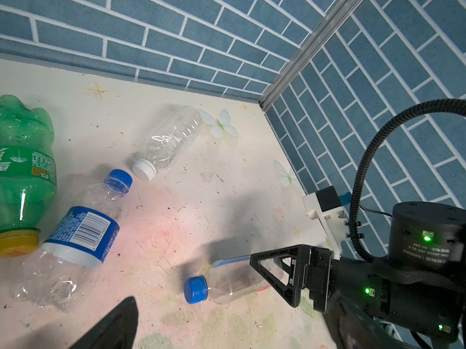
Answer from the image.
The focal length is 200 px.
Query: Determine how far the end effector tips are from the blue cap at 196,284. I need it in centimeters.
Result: ~19.5 cm
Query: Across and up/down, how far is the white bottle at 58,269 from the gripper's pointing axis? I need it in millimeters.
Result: Left: 176 mm, down: 69 mm
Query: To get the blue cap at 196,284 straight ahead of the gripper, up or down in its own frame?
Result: Down
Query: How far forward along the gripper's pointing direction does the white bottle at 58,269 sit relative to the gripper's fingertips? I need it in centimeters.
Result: ~8.6 cm
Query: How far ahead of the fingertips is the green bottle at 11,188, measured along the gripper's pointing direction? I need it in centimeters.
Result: ~11.0 cm
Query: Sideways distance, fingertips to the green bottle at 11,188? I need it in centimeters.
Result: Left: 20.9 cm
